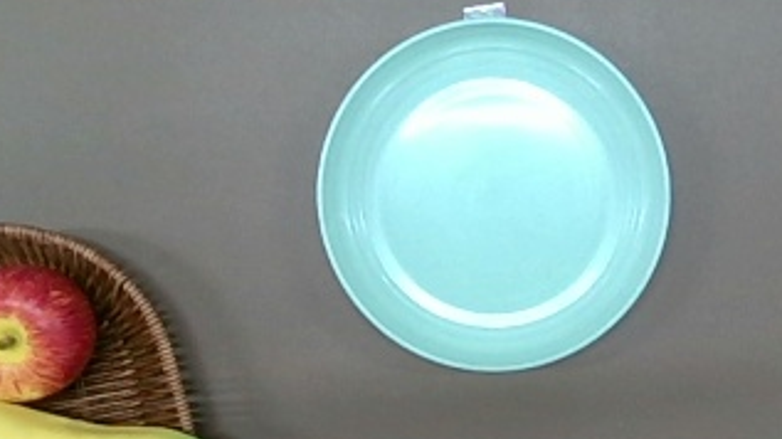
Find the depth of the wicker basket at pixel [129, 383]. [mm] Return JSON.
Answer:
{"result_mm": 560}
Estimate the distance from the camera to the plate at pixel [492, 193]. [mm] Return JSON.
Answer:
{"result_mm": 549}
Measure how far the plate at pixel [492, 193] and the wicker basket at pixel [129, 383] are from each other. [mm] Return JSON.
Answer:
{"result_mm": 240}
